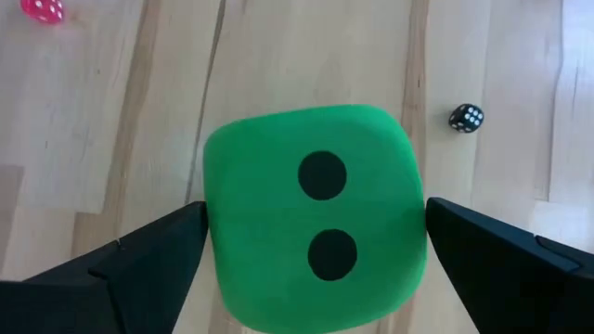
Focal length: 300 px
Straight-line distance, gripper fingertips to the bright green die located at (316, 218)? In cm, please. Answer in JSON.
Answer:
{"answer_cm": 0.7}
